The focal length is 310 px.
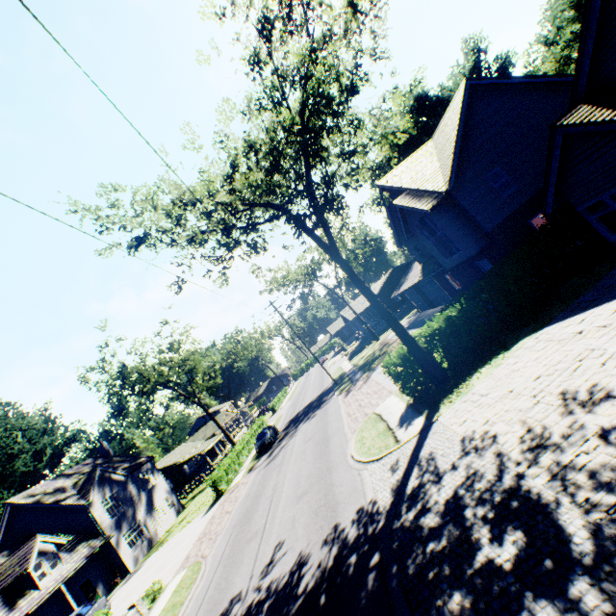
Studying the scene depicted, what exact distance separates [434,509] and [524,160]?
1978 cm

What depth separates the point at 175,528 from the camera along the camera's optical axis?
28.7 meters

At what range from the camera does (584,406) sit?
675cm

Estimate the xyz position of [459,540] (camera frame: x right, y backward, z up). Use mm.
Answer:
(2945, -5984, -4516)

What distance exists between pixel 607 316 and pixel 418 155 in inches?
720

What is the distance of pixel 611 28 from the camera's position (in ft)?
27.3

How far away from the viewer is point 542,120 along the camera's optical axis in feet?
59.9

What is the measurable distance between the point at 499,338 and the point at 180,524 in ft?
105

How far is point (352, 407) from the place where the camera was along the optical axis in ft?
67.6

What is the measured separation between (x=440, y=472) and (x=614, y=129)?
1035cm

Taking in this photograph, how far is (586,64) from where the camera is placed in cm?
890

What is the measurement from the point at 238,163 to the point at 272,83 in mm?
3762

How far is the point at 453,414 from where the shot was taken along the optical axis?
1048 cm

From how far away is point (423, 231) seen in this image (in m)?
22.4

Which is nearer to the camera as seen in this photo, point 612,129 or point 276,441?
point 612,129

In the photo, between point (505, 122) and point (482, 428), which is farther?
point (505, 122)

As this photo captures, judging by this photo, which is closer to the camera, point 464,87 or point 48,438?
point 464,87

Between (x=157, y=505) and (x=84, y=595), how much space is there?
393 inches

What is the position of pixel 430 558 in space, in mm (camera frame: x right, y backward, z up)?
(2430, -6098, -4964)

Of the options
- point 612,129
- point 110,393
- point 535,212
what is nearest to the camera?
point 612,129

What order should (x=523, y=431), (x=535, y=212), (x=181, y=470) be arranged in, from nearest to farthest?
1. (x=523, y=431)
2. (x=535, y=212)
3. (x=181, y=470)

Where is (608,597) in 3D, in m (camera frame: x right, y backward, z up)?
(3.74, -3.83, -3.60)

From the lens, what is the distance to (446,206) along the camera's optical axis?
1848 cm
